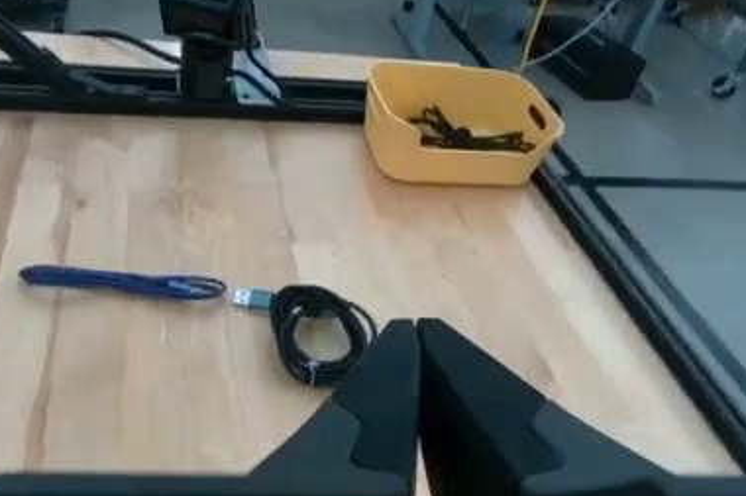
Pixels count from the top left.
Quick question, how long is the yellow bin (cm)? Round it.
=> About 21 centimetres.
